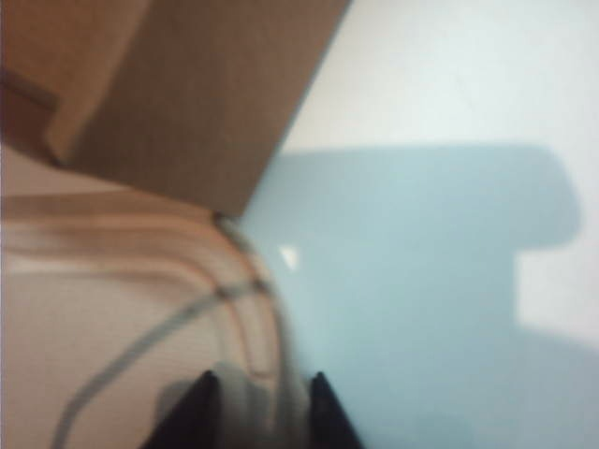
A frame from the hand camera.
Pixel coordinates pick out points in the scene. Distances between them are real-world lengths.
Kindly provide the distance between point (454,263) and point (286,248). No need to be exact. ~4 centimeters.
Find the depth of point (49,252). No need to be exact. ~12 centimeters.
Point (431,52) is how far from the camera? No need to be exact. ~11 centimeters.
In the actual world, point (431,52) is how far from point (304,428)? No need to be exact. ~10 centimeters.
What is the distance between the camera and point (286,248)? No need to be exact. ~11 centimeters.
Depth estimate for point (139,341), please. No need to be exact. ~11 centimeters.
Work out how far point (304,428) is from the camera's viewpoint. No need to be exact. ~10 centimeters.
